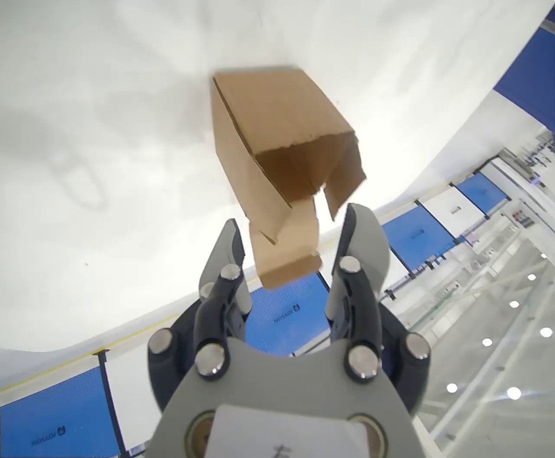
i need the depth for pixel (x=95, y=229)
A rough figure will do. Tell me briefly.
=> Roughly 195 millimeters.
i need the depth for pixel (x=189, y=137)
A rough figure will do. Tell me briefly.
=> Roughly 174 millimeters.
i need the depth for pixel (x=484, y=333)
A rough figure will do. Tell me briefly.
=> Roughly 4061 millimeters.
i need the depth for pixel (x=450, y=355)
A rough figure will do. Tell me briefly.
=> Roughly 3960 millimeters.
